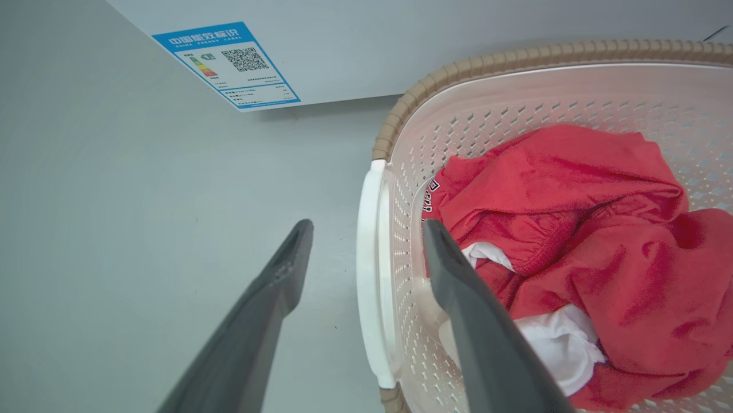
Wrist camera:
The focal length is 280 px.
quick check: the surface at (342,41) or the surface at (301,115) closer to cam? The surface at (342,41)
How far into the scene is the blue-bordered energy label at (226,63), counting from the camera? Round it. 9in
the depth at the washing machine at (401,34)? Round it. 8in
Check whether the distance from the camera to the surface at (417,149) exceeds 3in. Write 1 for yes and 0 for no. 1
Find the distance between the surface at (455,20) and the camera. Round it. 8in
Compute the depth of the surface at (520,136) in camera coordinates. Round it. 9in
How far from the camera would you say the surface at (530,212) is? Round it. 8in
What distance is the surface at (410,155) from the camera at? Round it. 8in
